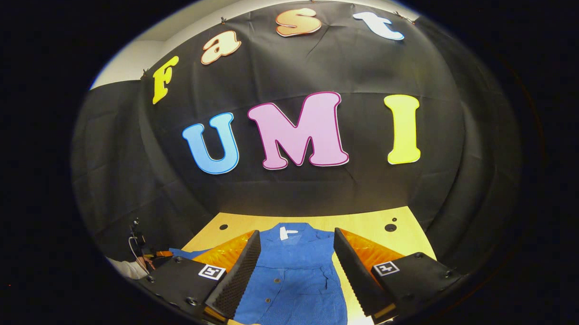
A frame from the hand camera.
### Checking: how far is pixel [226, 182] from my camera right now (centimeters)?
The camera is 70.7cm from pixel [226, 182].

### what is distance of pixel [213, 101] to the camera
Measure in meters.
It's about 0.608m away.

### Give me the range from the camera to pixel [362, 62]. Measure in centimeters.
It's 40.4cm away.

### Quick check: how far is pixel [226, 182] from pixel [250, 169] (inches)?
Roughly 6.1in.

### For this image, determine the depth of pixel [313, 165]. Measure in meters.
It's about 0.623m away.

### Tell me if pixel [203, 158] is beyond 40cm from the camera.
Yes.

